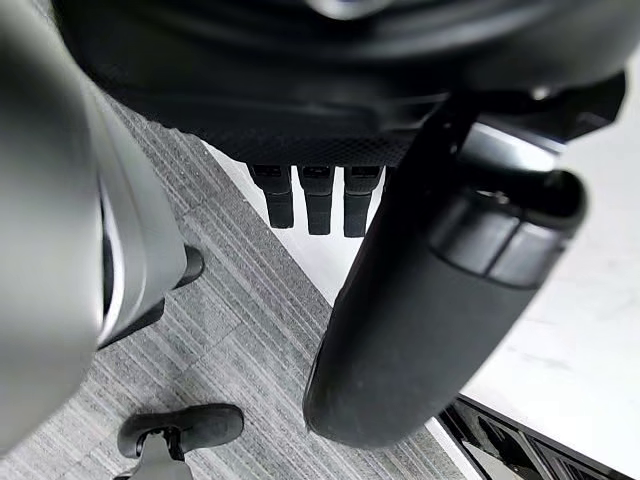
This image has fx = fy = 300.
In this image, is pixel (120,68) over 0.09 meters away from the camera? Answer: nope
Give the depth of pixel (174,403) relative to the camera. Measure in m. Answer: 0.512 meters.
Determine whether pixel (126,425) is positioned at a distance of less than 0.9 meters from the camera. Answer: yep
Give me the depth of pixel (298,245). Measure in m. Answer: That's 0.500 meters.
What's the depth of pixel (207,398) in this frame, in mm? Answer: It's about 528 millimeters away.
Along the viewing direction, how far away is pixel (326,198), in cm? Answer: Its depth is about 14.6 centimeters.
